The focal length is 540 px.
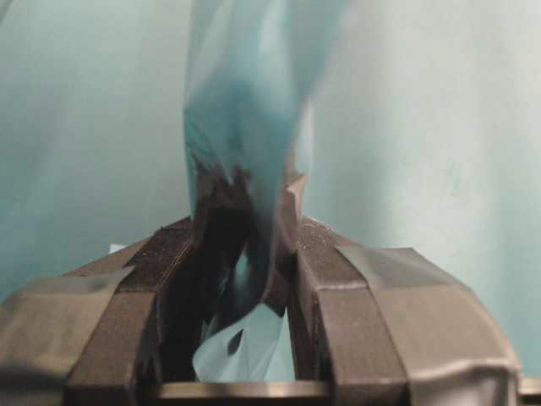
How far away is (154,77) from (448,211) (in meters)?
0.14

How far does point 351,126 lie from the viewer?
0.24m

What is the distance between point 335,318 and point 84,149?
172 millimetres

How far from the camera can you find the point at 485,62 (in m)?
0.26

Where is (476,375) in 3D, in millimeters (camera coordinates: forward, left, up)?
(66, -27, -22)

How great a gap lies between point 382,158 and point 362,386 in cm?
17.8

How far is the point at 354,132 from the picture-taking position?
0.24 meters

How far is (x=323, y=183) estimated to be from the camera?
226mm

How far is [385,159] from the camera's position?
0.766 feet

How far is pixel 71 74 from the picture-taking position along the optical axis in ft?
0.78

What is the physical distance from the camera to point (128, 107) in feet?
0.76

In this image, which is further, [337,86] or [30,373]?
[337,86]

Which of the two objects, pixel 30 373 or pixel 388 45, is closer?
pixel 30 373

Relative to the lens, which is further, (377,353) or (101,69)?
(101,69)

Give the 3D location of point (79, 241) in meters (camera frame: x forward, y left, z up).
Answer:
(0.206, 0.069, -0.016)

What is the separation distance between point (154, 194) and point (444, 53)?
0.508 ft

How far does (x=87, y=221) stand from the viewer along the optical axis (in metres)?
0.21

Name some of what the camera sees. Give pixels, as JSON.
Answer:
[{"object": "foil", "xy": [245, 126]}]
